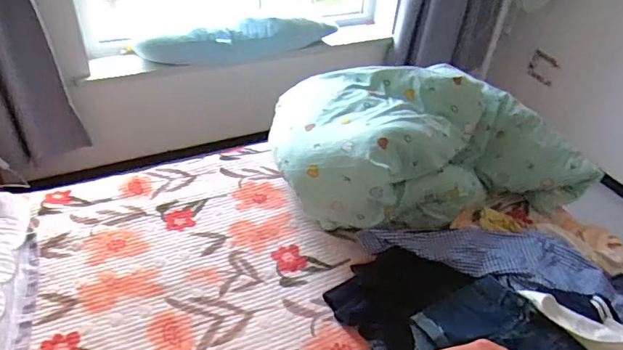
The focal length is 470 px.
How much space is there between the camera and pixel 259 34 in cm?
199.6

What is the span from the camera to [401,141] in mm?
1291

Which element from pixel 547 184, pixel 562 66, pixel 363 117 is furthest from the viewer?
pixel 562 66

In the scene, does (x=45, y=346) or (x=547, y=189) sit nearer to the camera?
(x=45, y=346)

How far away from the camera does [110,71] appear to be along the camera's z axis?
6.232 ft

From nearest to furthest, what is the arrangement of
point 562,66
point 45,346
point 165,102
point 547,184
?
point 45,346, point 547,184, point 165,102, point 562,66

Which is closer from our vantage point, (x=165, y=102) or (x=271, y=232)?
(x=271, y=232)

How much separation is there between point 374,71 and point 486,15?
1.307m

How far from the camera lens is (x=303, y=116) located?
4.817 ft

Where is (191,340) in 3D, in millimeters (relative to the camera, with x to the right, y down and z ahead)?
(-291, 400, 1136)

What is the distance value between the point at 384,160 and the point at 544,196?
64.5 cm

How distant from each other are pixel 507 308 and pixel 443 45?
1599mm

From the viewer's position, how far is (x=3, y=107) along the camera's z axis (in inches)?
66.18

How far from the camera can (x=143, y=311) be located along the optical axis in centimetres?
118.1

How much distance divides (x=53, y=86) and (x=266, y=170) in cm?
86.0

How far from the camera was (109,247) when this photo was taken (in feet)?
4.342

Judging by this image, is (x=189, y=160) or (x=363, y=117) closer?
(x=363, y=117)

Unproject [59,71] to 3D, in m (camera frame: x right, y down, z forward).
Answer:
(-0.912, -0.374, 1.698)

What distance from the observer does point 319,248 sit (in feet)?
4.532

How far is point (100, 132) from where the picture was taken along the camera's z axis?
1940 millimetres

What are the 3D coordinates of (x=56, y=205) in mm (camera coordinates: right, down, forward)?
(-783, 95, 1445)

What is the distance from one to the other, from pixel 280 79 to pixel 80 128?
2.869 ft

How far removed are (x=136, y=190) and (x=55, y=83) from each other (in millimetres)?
577
